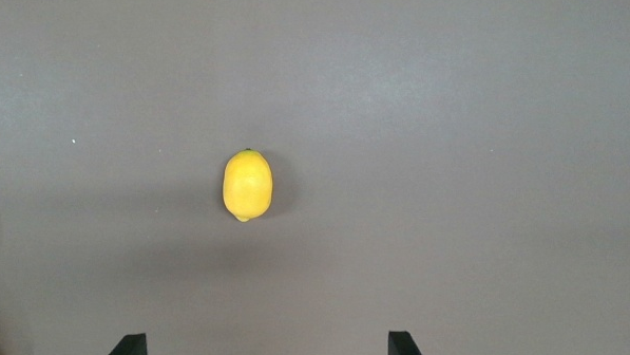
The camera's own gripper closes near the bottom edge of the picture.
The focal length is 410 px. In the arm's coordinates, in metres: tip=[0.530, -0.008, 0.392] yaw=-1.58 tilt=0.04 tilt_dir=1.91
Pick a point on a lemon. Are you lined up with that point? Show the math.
Lemon: at (248, 183)
Spot straight below the gripper: (295, 197)
Offset right in the image ≈ -0.053 m
Offset up in the image ≈ 0.027 m
Image right, in the arm's axes = (cos(yaw), sin(yaw)) = (cos(-1.58), sin(-1.58)) = (-0.009, -1.000)
Image up, in the arm's axes = (-sin(yaw), cos(yaw)) = (1.000, -0.009)
Move = offset right · image right + offset up · image up = -0.053 · (-0.009, -1.000) + 0.027 · (1.000, -0.009) = (0.027, 0.053) m
New position = tip + move = (0.530, -0.008) + (0.027, 0.053) = (0.557, 0.045) m
Distance to move = √(0.027² + 0.053²) = 0.059 m
Lined up (within 0.02 m)? 0.059 ≥ 0.02, so no
